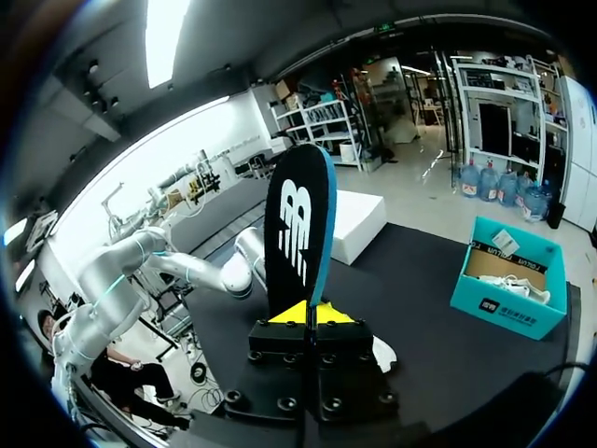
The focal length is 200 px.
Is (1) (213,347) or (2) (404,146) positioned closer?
(1) (213,347)

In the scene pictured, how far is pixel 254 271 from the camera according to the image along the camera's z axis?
22.55 inches

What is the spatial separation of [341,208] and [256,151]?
412.5 centimetres

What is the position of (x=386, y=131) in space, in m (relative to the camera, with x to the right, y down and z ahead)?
(1.933, -2.573, 4.402)

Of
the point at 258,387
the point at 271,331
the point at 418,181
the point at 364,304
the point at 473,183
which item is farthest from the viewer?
the point at 418,181

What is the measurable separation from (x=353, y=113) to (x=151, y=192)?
3.15m

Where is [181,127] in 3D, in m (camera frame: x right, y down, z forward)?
(-3.016, -2.353, 3.309)

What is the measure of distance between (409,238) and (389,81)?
5.50 meters

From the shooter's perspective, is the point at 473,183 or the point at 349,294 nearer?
the point at 349,294

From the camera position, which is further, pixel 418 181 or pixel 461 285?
pixel 418 181

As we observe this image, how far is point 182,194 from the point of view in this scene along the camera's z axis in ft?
11.78

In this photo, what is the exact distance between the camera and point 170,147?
10.772 feet

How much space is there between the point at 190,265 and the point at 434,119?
280.13 inches

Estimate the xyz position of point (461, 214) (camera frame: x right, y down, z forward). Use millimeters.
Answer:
(1711, -178, 1780)

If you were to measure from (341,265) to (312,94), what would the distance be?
359.3 centimetres

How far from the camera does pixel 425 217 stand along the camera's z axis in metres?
1.97

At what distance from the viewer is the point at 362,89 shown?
2.72m

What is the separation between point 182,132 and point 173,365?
176.49 inches

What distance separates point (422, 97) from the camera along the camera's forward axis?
4439mm

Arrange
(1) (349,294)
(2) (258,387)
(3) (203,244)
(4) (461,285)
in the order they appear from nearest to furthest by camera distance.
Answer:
(2) (258,387), (4) (461,285), (1) (349,294), (3) (203,244)

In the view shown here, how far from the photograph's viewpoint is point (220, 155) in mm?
3440

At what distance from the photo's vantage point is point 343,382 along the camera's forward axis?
0.06m

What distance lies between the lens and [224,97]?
356.7cm
